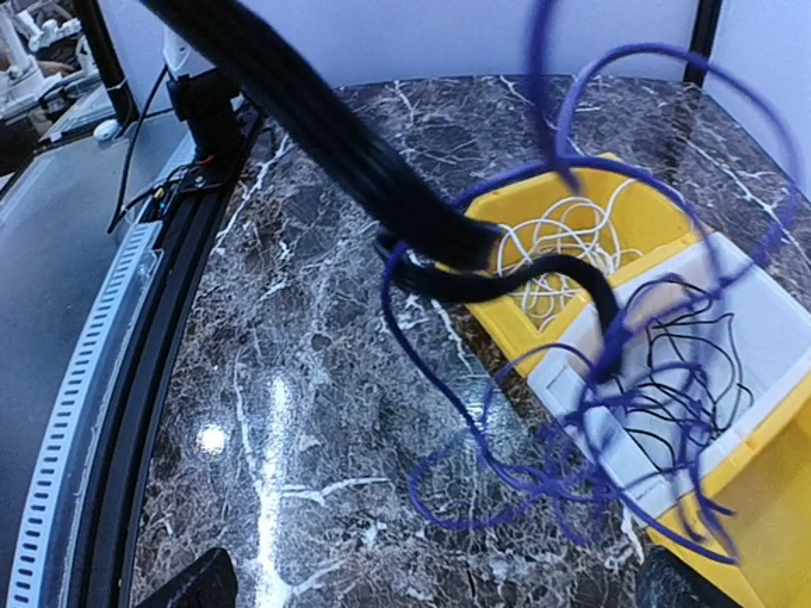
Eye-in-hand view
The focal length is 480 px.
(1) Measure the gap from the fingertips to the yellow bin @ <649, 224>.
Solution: 34.4 cm
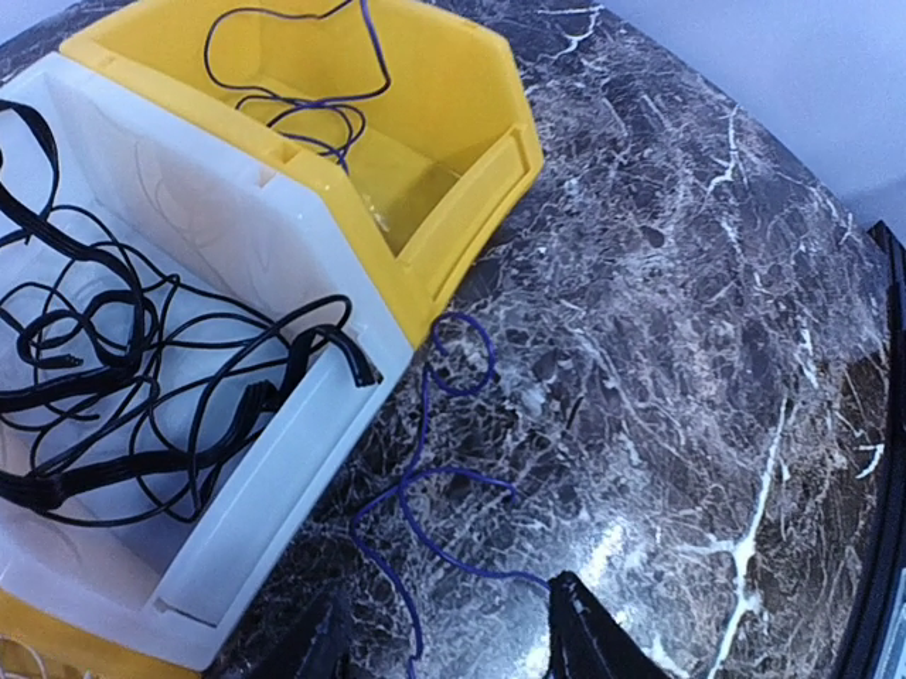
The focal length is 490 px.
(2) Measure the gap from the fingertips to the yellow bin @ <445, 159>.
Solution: 19.8 cm
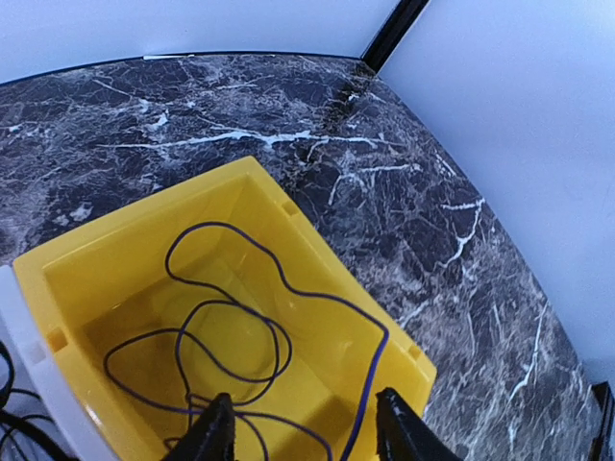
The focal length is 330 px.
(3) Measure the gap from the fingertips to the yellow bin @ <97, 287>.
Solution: 10.6 cm
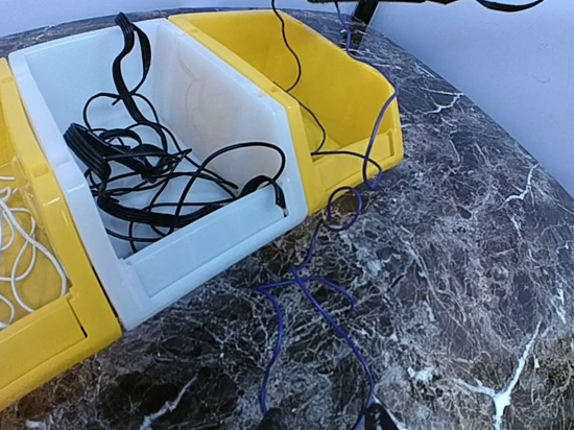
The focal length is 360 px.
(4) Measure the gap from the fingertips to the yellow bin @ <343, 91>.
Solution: 25.9 cm
